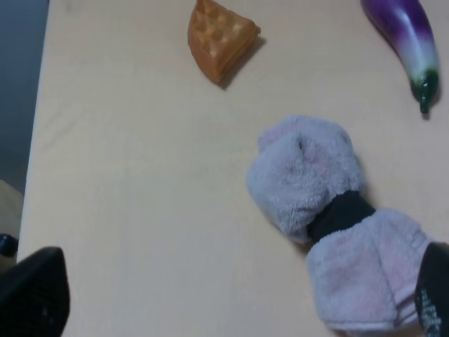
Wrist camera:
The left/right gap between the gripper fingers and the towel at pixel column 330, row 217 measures 3 in right.
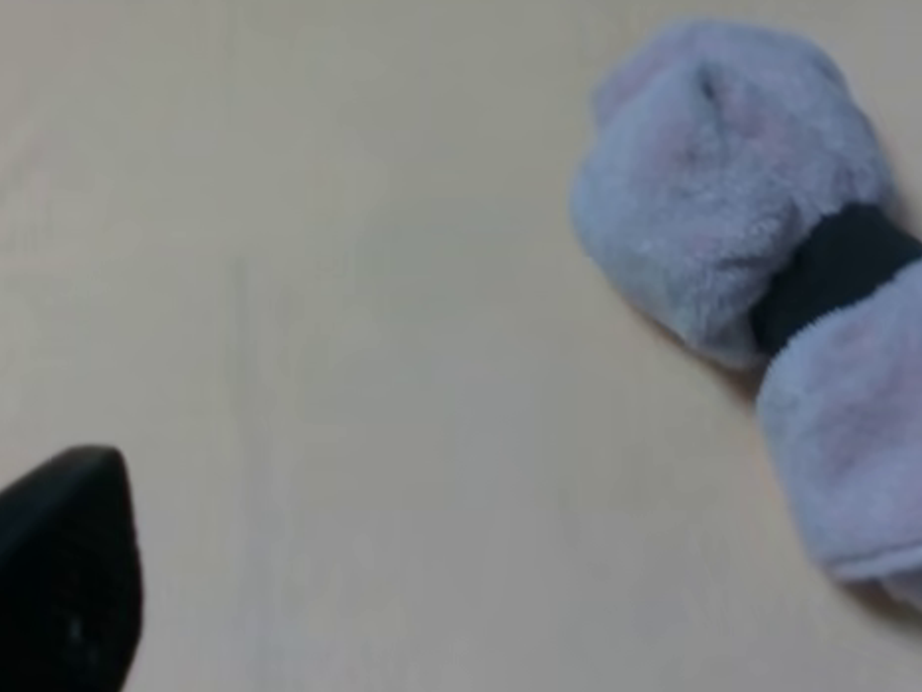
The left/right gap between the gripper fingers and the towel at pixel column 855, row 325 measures 3 in right.
